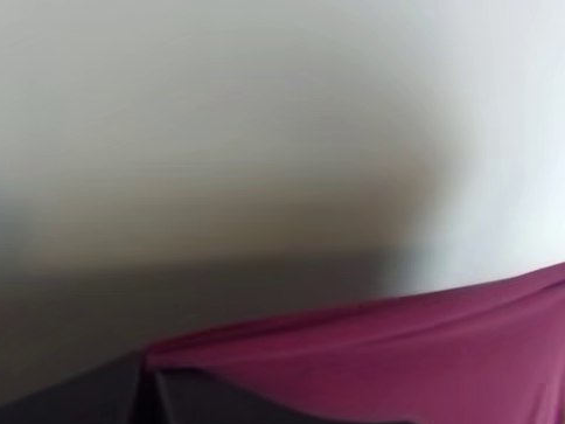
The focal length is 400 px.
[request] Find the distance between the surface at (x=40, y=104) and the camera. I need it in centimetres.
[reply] Looks like 15.4 centimetres.
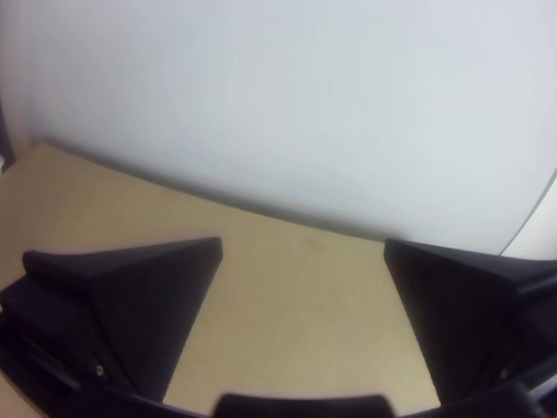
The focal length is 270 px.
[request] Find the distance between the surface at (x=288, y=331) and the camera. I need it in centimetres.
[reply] Looks like 35.7 centimetres.
